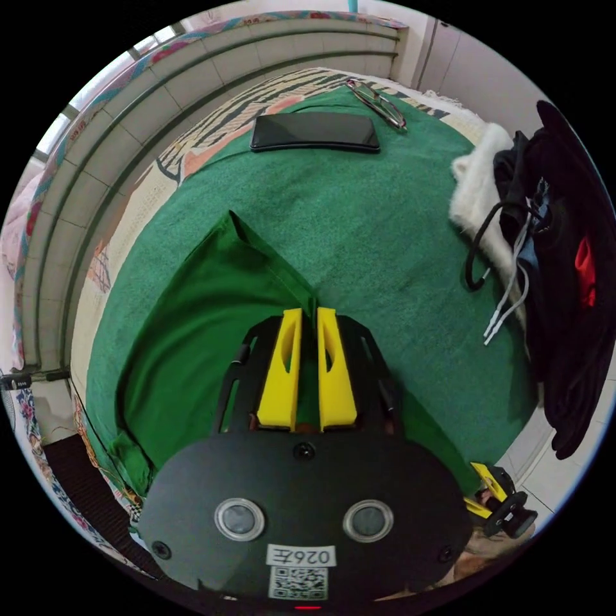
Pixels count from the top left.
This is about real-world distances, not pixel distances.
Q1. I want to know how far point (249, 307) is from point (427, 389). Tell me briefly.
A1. Estimated: 9.8 inches.

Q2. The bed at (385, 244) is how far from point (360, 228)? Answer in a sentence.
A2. I get 1.5 inches.

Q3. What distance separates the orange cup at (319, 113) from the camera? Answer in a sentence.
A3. I can't tell, because I don't see any orange cup.

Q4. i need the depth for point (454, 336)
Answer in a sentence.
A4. Its depth is about 7.6 inches.

